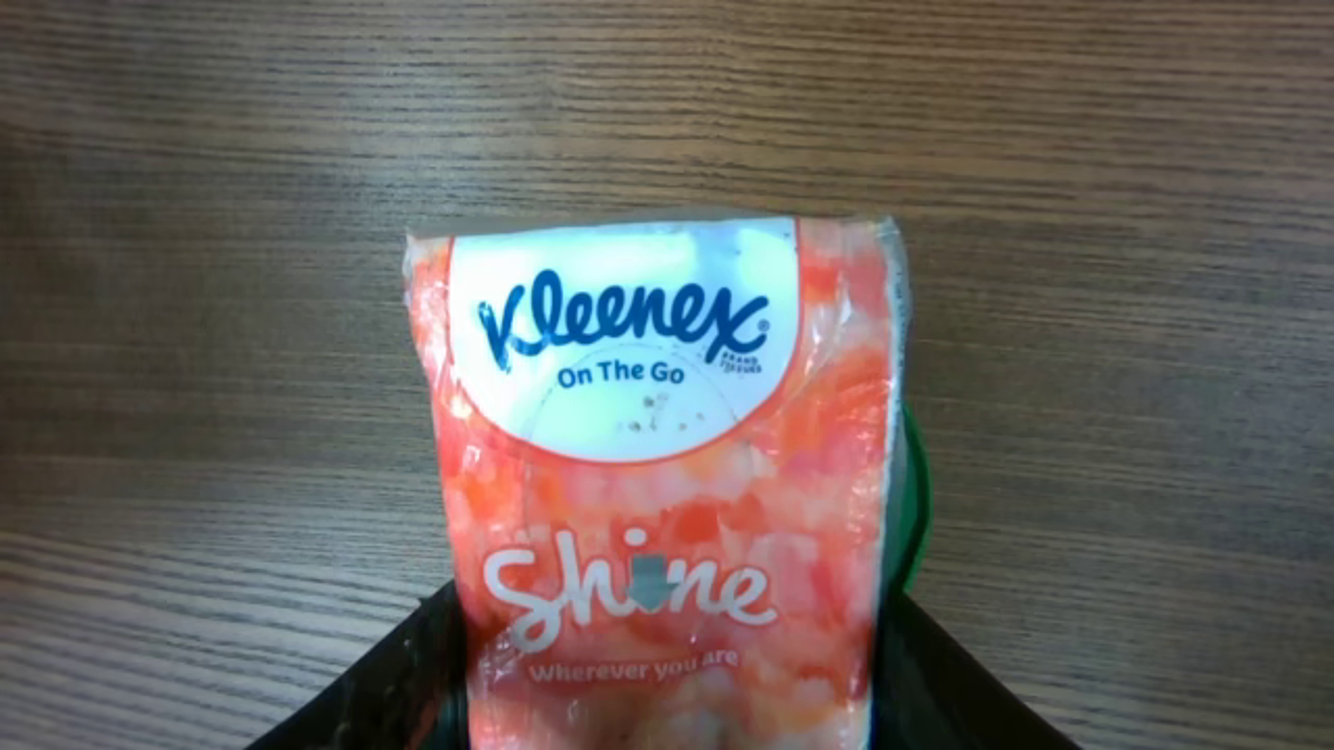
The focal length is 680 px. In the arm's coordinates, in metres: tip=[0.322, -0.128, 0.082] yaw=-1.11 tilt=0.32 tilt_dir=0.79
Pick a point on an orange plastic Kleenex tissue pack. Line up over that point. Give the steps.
Orange plastic Kleenex tissue pack: pixel (665, 480)
Spot straight below the gripper: (662, 615)
Gap right in the image ≈ 0.003 m
Gap up in the image ≈ 0.025 m
Image right, in the arm's axes = (cos(yaw), sin(yaw)) = (cos(-1.11), sin(-1.11)) = (0.445, -0.896)
Image up, in the arm's axes = (-sin(yaw), cos(yaw)) = (0.896, 0.445)
Move = gap right * image right + gap up * image up = 0.003 * (0.445, -0.896) + 0.025 * (0.896, 0.445) = (0.024, 0.008) m
Target = tip + move = (0.322, -0.128) + (0.024, 0.008) = (0.346, -0.120) m
Distance to move = sqrt(0.024^2 + 0.008^2) = 0.025 m
Lined up before the move (within 0.02 m)? 0.025 >= 0.02, so no
